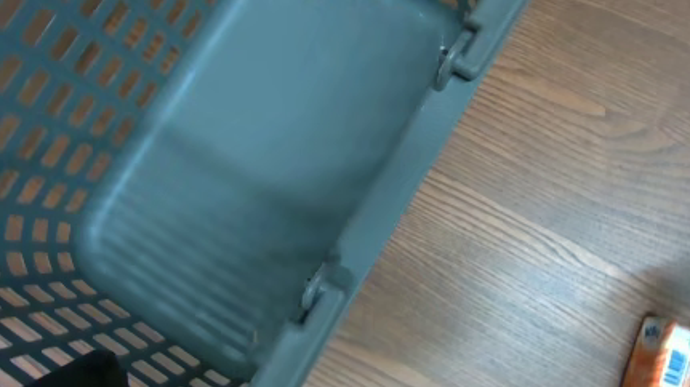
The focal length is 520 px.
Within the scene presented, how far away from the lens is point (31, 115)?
394 millimetres

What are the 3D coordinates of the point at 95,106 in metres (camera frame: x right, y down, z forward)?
(-0.197, -0.070, 0.438)

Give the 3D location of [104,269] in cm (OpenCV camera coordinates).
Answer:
(-21.0, 6.7, 48.4)

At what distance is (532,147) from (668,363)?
1.292ft

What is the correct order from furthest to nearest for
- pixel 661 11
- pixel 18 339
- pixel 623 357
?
pixel 661 11
pixel 623 357
pixel 18 339

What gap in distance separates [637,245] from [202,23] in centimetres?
43.1

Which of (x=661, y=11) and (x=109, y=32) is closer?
(x=109, y=32)

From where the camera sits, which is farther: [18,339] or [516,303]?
[516,303]

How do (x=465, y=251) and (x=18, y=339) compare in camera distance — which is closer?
(x=18, y=339)

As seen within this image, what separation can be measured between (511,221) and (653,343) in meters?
0.371

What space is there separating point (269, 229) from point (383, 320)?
0.126m

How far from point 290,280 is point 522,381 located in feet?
0.700

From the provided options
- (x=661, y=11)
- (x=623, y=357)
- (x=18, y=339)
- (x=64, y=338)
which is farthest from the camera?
(x=661, y=11)

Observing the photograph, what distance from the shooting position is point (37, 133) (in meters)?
0.408

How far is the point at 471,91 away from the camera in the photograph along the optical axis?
0.635 feet

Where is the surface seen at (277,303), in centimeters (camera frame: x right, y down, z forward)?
(-5.6, 9.3, 45.1)

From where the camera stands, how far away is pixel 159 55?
1.527 feet

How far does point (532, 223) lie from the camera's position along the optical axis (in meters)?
0.438

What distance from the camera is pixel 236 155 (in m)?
0.478

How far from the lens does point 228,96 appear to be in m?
0.487

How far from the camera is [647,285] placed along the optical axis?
1.354 feet

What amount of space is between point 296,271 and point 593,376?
264 mm

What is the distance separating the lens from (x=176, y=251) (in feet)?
1.559
